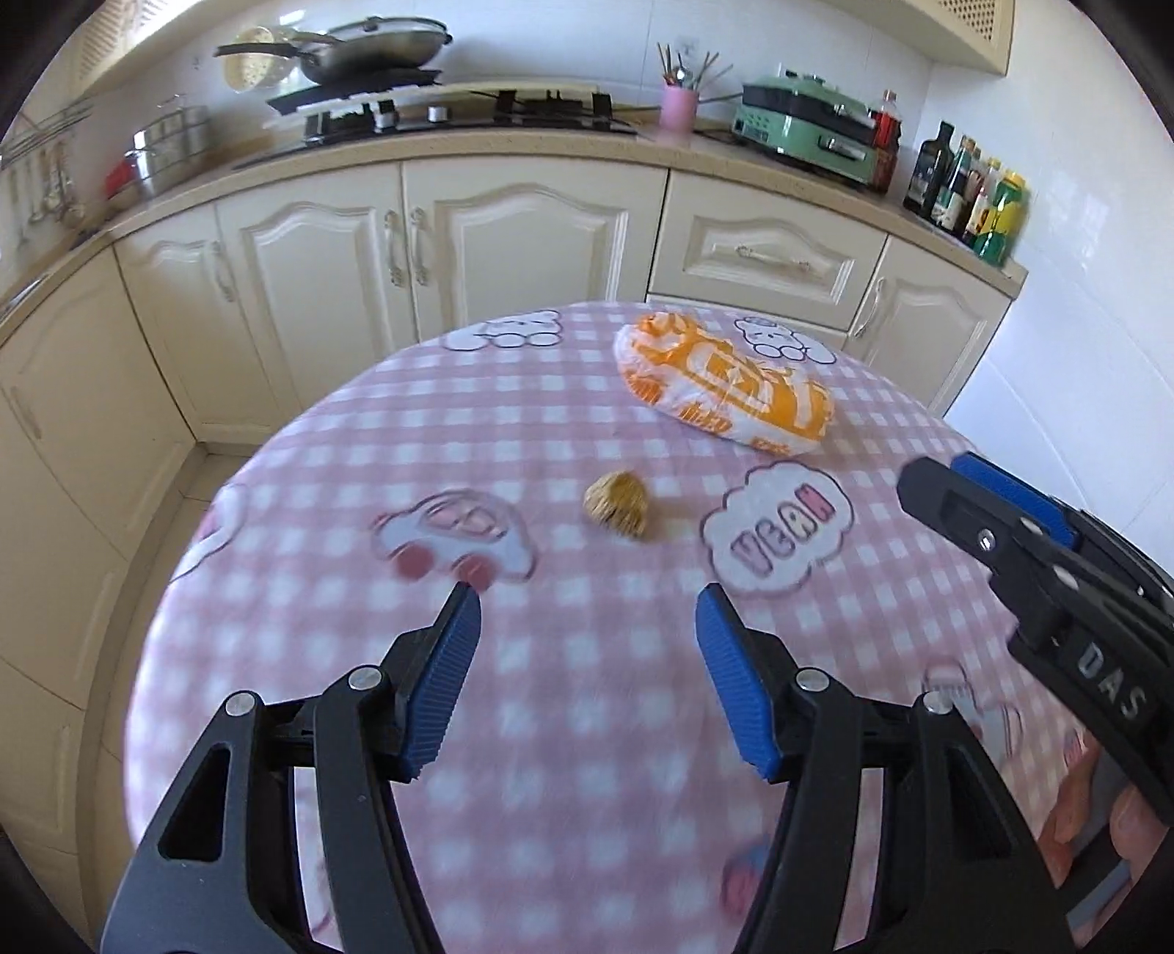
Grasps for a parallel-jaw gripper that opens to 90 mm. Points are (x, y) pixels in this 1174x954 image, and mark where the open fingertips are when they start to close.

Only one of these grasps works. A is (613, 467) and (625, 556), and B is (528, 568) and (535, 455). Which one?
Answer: A

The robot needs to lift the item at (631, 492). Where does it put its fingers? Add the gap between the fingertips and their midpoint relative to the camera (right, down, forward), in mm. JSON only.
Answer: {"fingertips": [[611, 458], [622, 569]], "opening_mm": 58, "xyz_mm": [13, 13, 193]}

